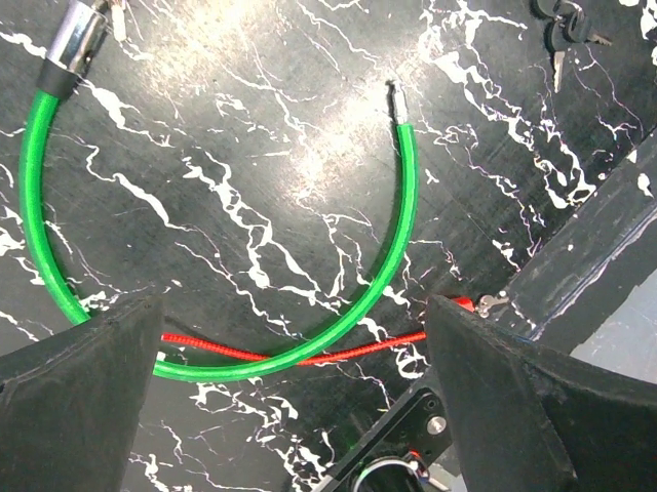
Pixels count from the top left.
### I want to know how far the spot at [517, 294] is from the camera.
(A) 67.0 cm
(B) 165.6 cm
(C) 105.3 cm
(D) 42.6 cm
(D)

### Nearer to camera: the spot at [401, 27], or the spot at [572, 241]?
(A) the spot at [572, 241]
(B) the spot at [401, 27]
(B)

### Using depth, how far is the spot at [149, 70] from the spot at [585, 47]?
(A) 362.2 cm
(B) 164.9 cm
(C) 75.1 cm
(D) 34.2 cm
(D)

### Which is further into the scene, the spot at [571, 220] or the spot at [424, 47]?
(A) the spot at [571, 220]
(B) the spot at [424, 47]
(A)

